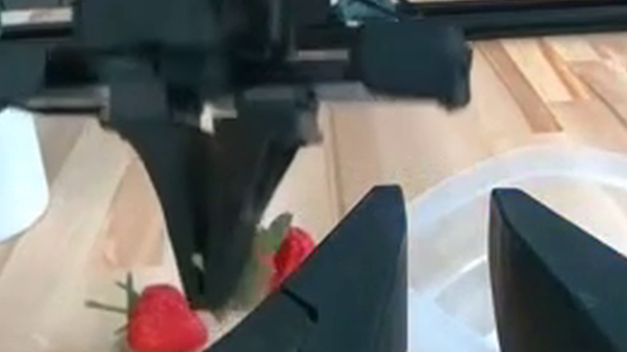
Q1. The point at 473,271 and the point at 454,42: which of them is farther from the lens?
A1. point at 473,271

Q2. What is the depth value of the point at 273,155? Give it in centimetres. Just the number.
A2. 30.5

Q3. Of the point at 577,292 and the point at 254,283, which is a longer way from the camera?
A3. point at 254,283

Q4. Give me the depth of the point at 186,63. Give it in centimetres. Just the number.
A4. 28.2

Q5. How far away does the point at 119,128 sit from the point where this was shot? Give it in centimetres. Just the number.
A5. 29.4

Q6. Please estimate how far the point at 119,128 lies from the point at 577,292. Give it in centimetres. Just the number.
A6. 24.2

Q7. what is distance between the point at 254,283 and the point at 186,63
Give it in centimetres. Just the number.
A7. 14.0

